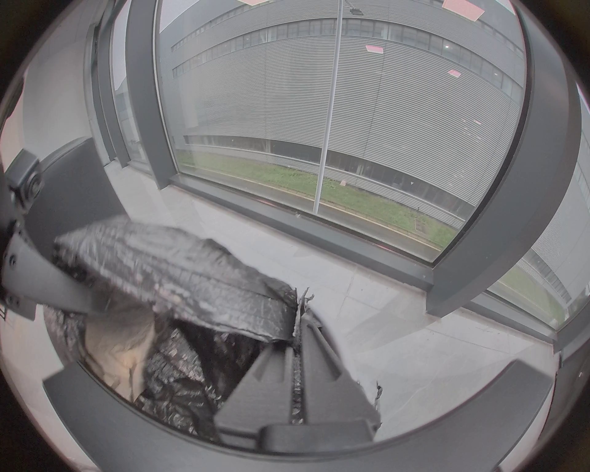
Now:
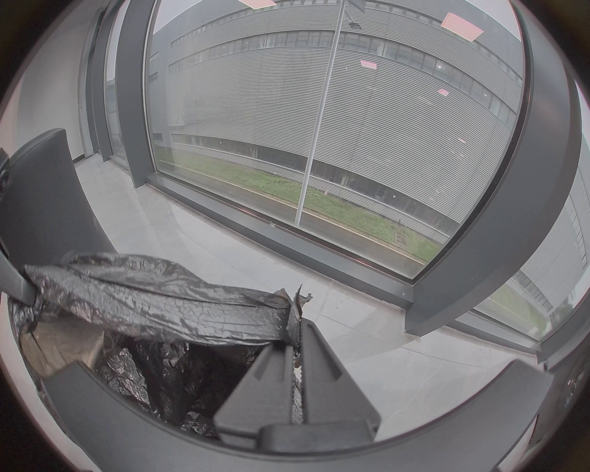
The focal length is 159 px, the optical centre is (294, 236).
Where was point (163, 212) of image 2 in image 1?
[191, 210]
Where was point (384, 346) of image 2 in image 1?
[407, 325]
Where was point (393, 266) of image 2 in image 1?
[414, 250]
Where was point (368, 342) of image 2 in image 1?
[392, 321]
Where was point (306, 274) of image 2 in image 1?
[332, 260]
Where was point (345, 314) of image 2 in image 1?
[370, 296]
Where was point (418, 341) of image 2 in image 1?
[438, 322]
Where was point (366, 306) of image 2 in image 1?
[389, 288]
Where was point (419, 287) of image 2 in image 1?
[439, 270]
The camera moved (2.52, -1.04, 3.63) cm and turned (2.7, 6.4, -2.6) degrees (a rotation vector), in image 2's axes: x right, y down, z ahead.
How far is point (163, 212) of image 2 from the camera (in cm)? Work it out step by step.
Same point in image 1: (191, 210)
Lens distortion: too large to triangulate
Estimated depth: about 55.2 cm
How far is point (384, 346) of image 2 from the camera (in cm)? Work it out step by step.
Same point in image 1: (407, 325)
Lens distortion: too large to triangulate
Estimated depth: about 33.6 cm
